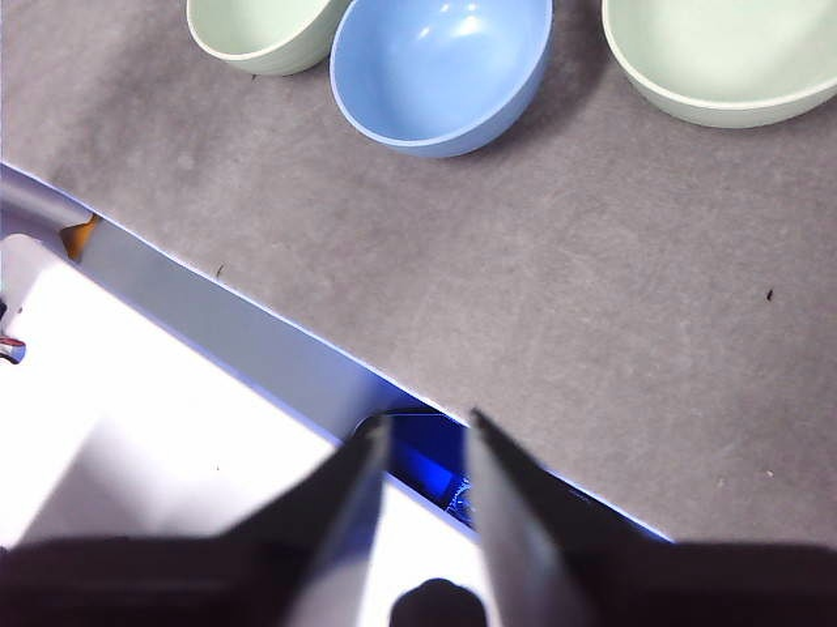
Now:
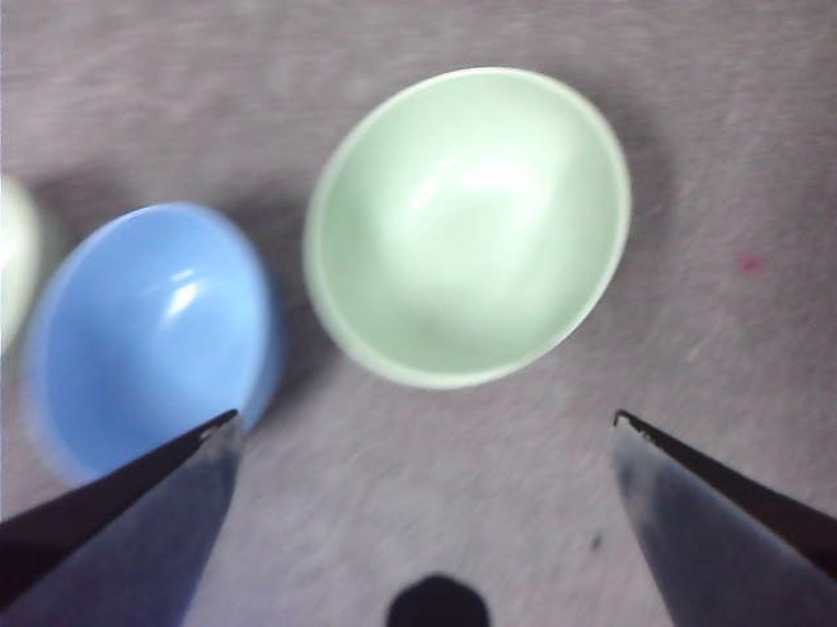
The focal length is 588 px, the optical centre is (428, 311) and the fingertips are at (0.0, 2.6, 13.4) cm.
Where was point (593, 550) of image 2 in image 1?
[767, 299]
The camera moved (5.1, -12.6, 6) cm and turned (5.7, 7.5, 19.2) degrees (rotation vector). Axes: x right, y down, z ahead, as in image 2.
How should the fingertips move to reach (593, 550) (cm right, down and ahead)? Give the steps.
Match in image 1: (767, 299)
Lens distortion: small
Without the rotation = (767, 299) rotated by (-5.7, -7.5, -19.2) degrees = (659, 264)
Shift in y = 264 − 550 = -286 px
Pixels from centre = 264 − 311 = -47 px
Depth = (focal length × move down − pixels from centre × move ahead) ÷ shift = (588 × (-12.6) − (-47) × 6) ÷ (-286) = (-7408.8 − (-282)) ÷ (-286) = -7126.8 ÷ (-286) = 24.9 cm
Right of the camera = (x − centre x) × depth ÷ focal length = (593 − 428) × 24.9 ÷ 588 = 7.0 cm
Down from the camera = (y − centre y) × depth ÷ focal length = (550 − 311) × 24.9 ÷ 588 = 10.1 cm
From the fingertips = (right, down, depth) − fingertips = (7.0, 10.1, 24.9) − (0.0, 2.6, 13.4) = (7.0, 7.5, 11.5) cm
Would closing now pinch that exact spot? no
